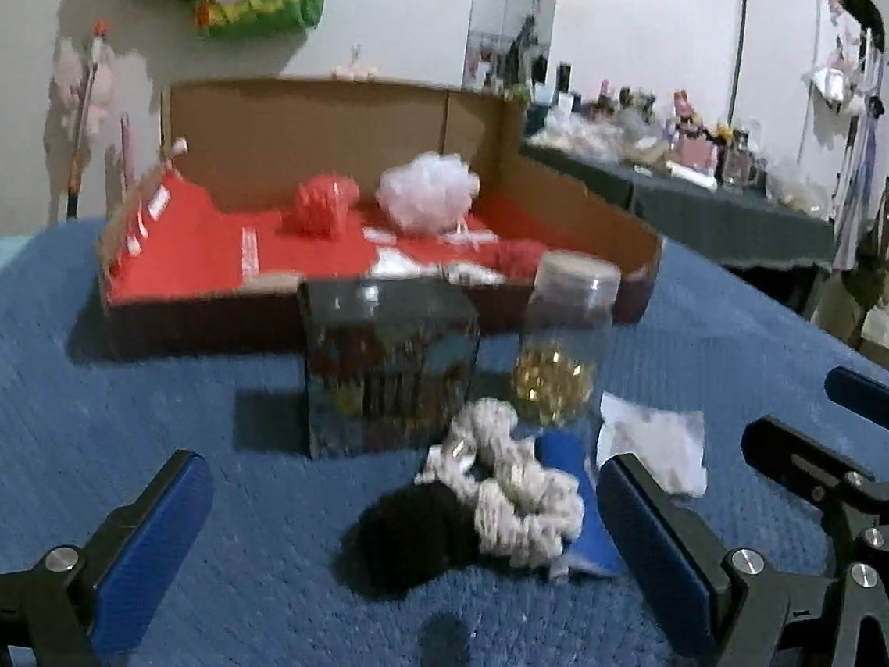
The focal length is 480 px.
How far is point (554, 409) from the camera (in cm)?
22.4
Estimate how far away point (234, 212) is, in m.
0.456
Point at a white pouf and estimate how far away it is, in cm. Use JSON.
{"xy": [427, 202], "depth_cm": 42.1}
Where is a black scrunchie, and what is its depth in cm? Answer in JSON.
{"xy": [406, 538], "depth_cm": 13.9}
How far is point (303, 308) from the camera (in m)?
0.178
